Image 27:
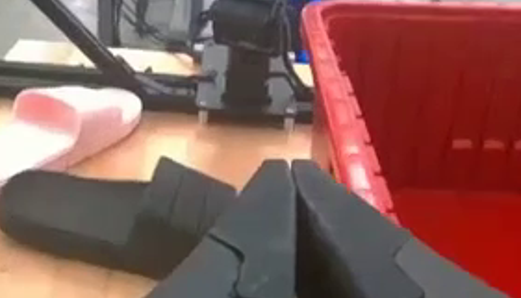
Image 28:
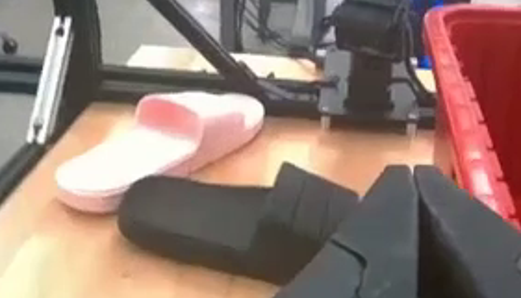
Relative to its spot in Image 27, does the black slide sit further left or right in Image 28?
right
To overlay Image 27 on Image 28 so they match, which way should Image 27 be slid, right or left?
right
